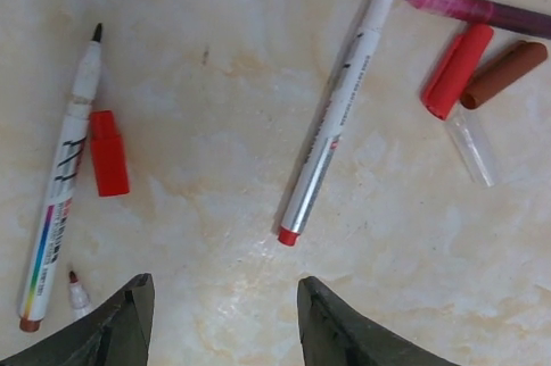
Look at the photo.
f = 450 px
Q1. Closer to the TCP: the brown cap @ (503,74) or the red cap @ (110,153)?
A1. The red cap.

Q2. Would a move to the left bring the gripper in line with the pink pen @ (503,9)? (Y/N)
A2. N.

